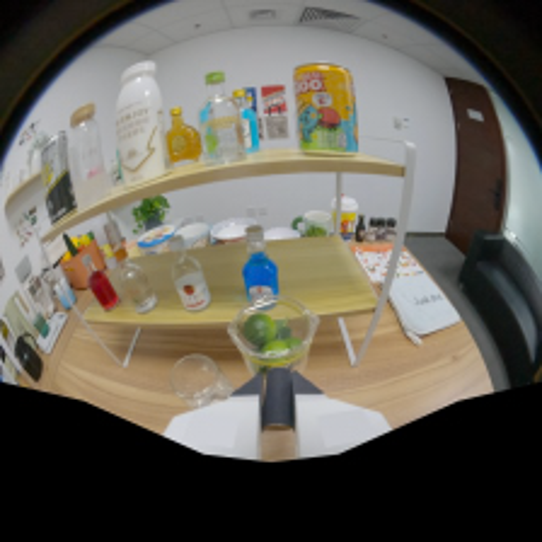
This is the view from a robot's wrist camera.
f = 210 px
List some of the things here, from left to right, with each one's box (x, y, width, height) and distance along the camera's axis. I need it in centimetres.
- two-tier wooden shelf: [41, 143, 375, 222]; 30.2 cm
- red liquor bottle: [82, 254, 39, 56]; 24.0 cm
- clear glass bottle: [104, 220, 53, 95]; 23.7 cm
- green potted plant: [133, 196, 36, 39]; 124.6 cm
- clear glass bottle: [167, 106, 34, 59]; 23.1 cm
- clear glass bottle: [169, 235, 42, 77]; 23.2 cm
- clear drinking glass: [169, 353, 63, 56]; 25.9 cm
- clear glass bottle: [198, 73, 46, 92]; 14.0 cm
- clear glass bottle: [232, 90, 27, 62]; 22.5 cm
- clear glass bottle: [242, 225, 36, 77]; 22.6 cm

